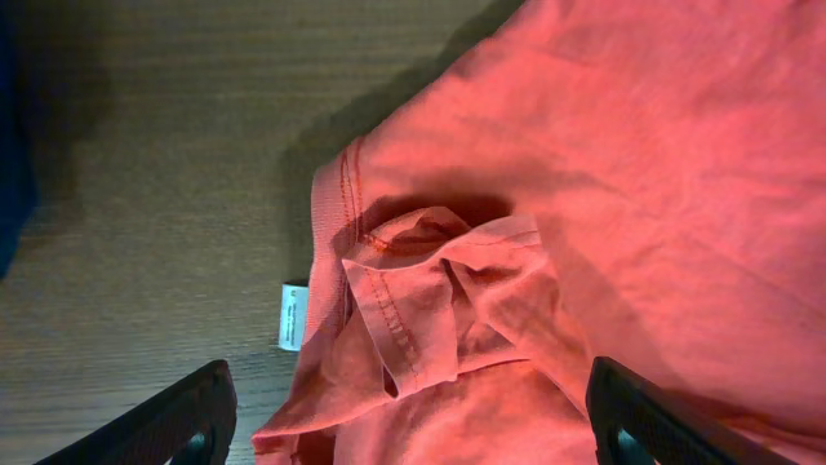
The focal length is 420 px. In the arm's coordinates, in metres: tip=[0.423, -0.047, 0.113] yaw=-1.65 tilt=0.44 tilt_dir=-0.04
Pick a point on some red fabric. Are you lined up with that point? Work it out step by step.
Red fabric: pixel (569, 217)
Where the gripper would land: (415, 306)
Offset right in the picture: about 0.077 m
Offset up in the picture: about 0.041 m
Picture right, in the arm's axes = (cos(yaw), sin(yaw)) = (cos(-1.65), sin(-1.65)) = (-0.079, -0.997)
Picture up, in the arm's axes = (-sin(yaw), cos(yaw)) = (0.997, -0.079)
Move = offset right * picture right + offset up * picture up = 0.077 * (-0.079, -0.997) + 0.041 * (0.997, -0.079) = (0.035, -0.080) m
New position = tip + move = (0.423, -0.047) + (0.035, -0.080) = (0.458, -0.127) m
Length of the move = sqrt(0.035^2 + (-0.080)^2) = 0.087 m
Lined up (within 0.02 m)? 0.087 >= 0.02, so no
